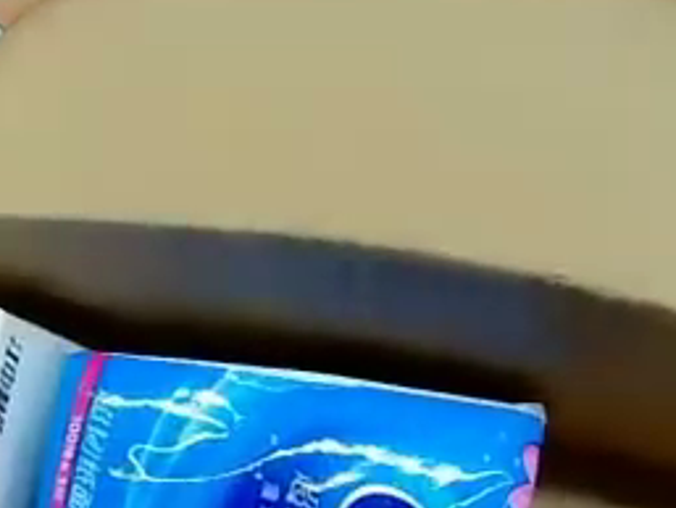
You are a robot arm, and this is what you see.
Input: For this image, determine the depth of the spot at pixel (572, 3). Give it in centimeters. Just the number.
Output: 12.0
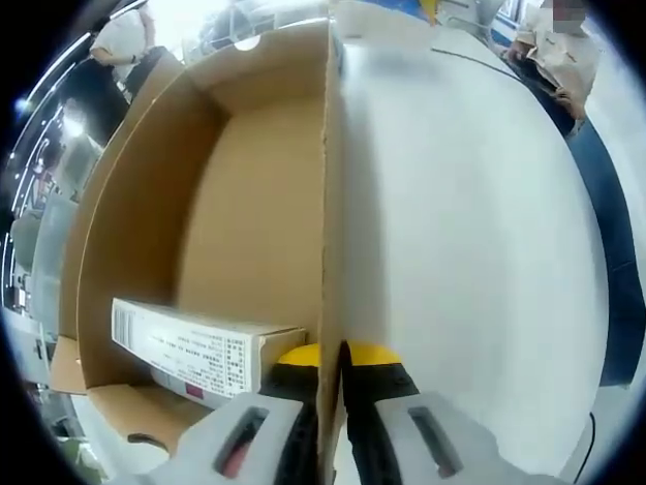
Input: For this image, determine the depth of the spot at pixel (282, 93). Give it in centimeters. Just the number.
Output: 19.5
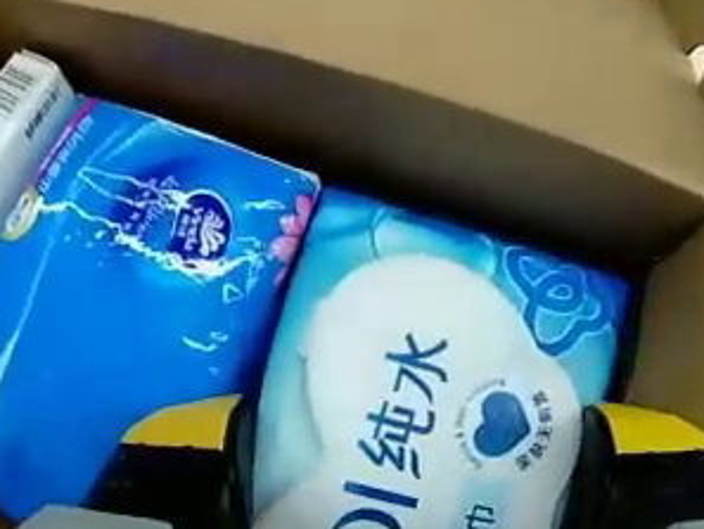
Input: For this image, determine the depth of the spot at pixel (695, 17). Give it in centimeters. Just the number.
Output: 14.0
